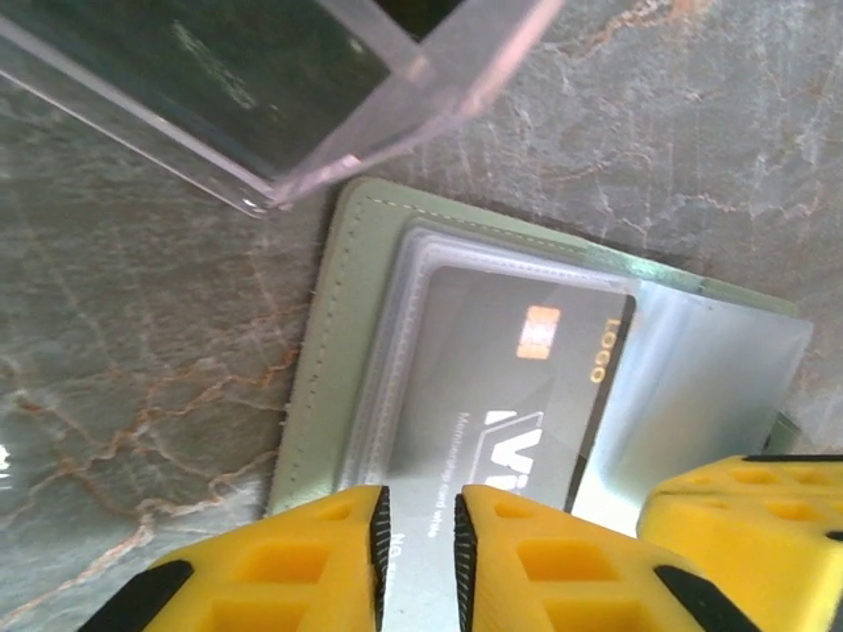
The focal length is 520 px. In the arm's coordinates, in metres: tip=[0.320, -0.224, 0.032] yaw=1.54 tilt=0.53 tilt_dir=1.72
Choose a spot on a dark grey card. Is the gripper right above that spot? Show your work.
Dark grey card: at (527, 382)
Spot straight below the gripper: (393, 474)
Gap right in the picture ≈ 0.032 m
Gap up in the picture ≈ 0.013 m
Picture right, in the arm's axes = (cos(yaw), sin(yaw)) = (cos(1.54), sin(1.54)) = (0.031, 1.000)
Picture up, in the arm's axes = (-sin(yaw), cos(yaw)) = (-1.000, 0.031)
Move = gap right · picture right + gap up · picture up = 0.032 · (0.031, 1.000) + 0.013 · (-1.000, 0.031) = (-0.012, 0.032) m
Target = tip + move = (0.320, -0.224) + (-0.012, 0.032) = (0.308, -0.192) m
Distance to move = √((-0.012)² + 0.032²) = 0.034 m
Lined up (within 0.02 m)? 0.034 ≥ 0.02, so no
